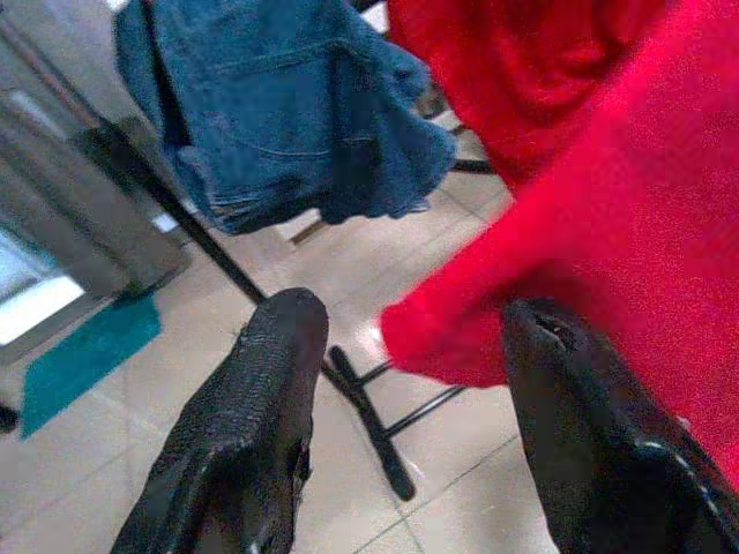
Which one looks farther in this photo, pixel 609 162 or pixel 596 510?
pixel 609 162

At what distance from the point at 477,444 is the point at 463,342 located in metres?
0.819

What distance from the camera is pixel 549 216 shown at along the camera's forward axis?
92 millimetres

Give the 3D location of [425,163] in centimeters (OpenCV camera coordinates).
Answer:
(5.3, -11.6, 48.2)

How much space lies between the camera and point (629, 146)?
8.9 cm

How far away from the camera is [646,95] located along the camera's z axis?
87 millimetres

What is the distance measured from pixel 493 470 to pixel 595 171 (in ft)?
2.732

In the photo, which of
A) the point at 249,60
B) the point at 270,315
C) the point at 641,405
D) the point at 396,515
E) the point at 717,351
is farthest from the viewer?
the point at 396,515

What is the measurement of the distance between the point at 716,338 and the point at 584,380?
0.207 ft

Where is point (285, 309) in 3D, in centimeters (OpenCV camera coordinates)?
(-1.6, 0.6, 8.4)

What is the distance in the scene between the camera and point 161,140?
52.4 cm

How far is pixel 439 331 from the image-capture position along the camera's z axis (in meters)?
0.107

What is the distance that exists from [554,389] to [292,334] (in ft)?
0.140

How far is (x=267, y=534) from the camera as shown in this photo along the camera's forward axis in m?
0.066

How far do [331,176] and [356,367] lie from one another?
1.955 feet

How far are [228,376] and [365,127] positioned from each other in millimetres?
480

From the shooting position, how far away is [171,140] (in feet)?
1.724

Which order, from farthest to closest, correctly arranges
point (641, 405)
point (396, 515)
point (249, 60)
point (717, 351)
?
1. point (396, 515)
2. point (249, 60)
3. point (717, 351)
4. point (641, 405)

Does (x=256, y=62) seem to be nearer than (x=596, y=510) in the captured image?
No

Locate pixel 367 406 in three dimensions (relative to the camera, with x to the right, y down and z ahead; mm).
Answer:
(-11, 262, 955)

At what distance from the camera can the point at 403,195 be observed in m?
0.523

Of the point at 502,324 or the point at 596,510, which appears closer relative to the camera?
the point at 596,510

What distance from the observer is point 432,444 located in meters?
0.887
